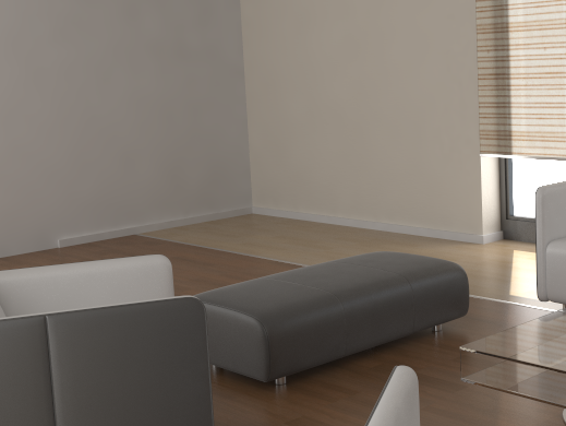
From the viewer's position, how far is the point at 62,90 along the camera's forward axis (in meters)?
7.67

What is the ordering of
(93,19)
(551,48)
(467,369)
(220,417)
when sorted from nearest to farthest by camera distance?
1. (467,369)
2. (220,417)
3. (551,48)
4. (93,19)

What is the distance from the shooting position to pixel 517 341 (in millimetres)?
3496

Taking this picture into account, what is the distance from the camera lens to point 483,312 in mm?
5032

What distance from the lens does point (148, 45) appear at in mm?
8114

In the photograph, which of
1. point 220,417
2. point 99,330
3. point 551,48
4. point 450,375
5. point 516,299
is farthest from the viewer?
point 551,48

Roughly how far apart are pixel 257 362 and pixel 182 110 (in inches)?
183

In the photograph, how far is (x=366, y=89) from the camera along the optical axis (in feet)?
24.8

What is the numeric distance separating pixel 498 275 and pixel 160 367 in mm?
3318

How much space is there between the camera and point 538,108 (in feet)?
20.7

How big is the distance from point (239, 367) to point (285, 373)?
213 millimetres

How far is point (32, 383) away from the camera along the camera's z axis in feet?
9.50

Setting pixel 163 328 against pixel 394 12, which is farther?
pixel 394 12

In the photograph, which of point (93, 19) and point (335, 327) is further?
point (93, 19)

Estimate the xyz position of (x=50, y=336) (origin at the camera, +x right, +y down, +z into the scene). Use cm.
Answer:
(-67, 36, 289)

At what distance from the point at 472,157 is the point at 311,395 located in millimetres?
3308

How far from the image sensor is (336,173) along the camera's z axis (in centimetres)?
798

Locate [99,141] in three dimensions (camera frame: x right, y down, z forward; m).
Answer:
(-1.45, -0.57, 7.91)

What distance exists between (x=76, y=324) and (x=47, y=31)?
200 inches

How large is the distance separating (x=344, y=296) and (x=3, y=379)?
68.6 inches

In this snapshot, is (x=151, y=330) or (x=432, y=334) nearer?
(x=151, y=330)

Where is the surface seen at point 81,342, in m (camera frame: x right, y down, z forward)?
(-0.59, 0.38, 2.92)

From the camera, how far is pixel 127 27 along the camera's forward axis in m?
7.97
